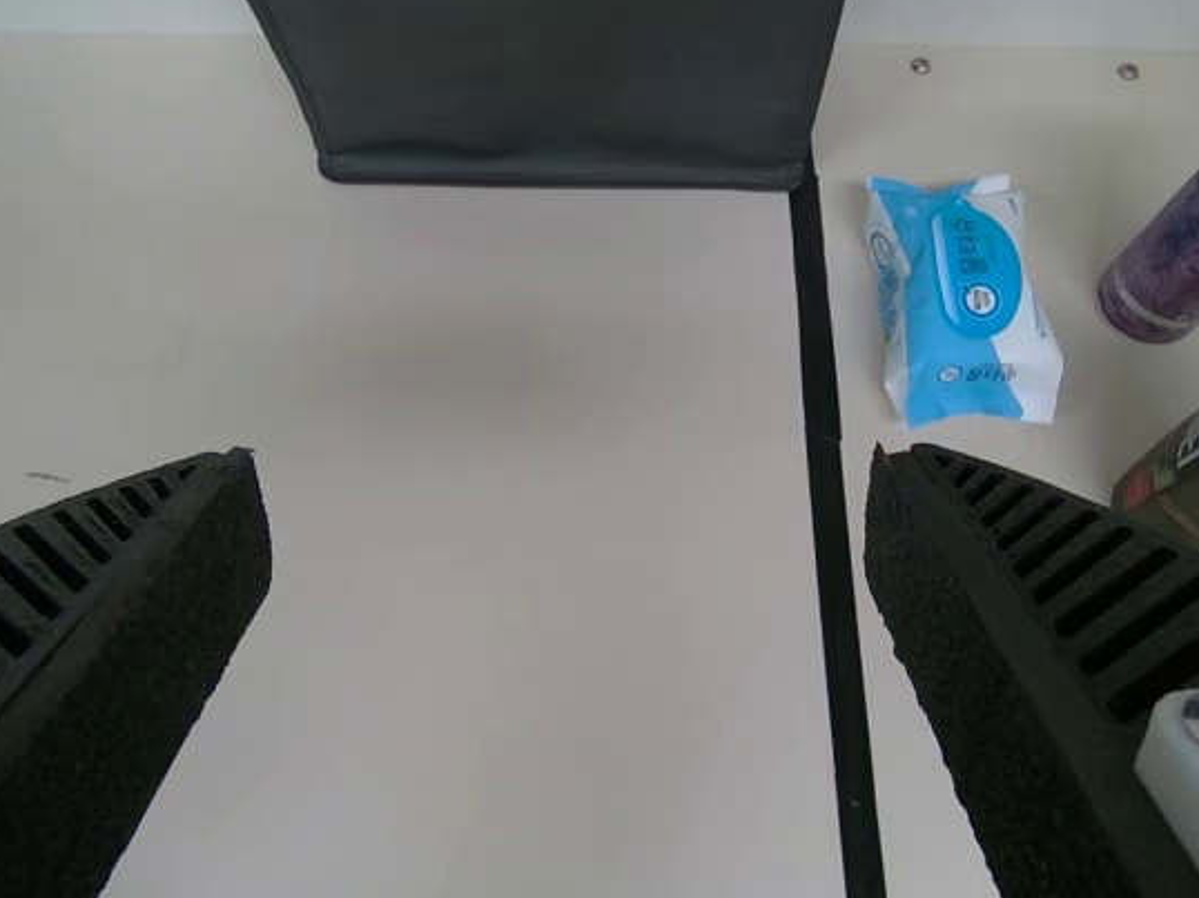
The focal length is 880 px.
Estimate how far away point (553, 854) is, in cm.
38.7
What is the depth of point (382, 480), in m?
0.46
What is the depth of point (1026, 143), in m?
0.56
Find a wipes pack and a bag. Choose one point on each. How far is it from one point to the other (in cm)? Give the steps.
Wipes pack: pixel (972, 348), depth: about 43.9 cm
Bag: pixel (473, 32), depth: about 44.0 cm
Gap in the image plane: about 29.8 cm
Depth gap = 44.0 - 43.9 = 0.1 cm
Total distance = sqrt(gap in the image plane^2 + depth gap^2) = sqrt(29.8^2 + 0.1^2) = 29.8 cm
